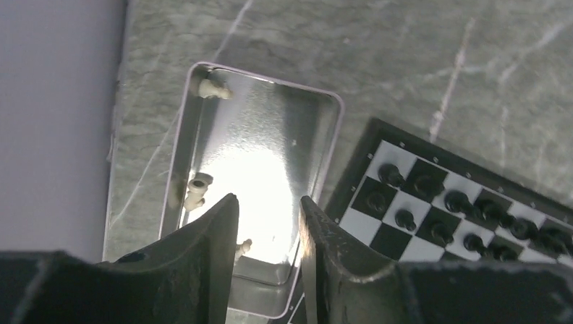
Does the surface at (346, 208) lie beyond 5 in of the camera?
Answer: Yes.
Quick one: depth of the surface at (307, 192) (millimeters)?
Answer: 286
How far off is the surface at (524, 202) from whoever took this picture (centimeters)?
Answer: 26.7
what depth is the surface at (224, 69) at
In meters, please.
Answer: 0.264
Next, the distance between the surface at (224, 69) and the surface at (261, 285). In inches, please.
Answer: 8.0
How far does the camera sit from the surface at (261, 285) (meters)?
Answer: 0.300
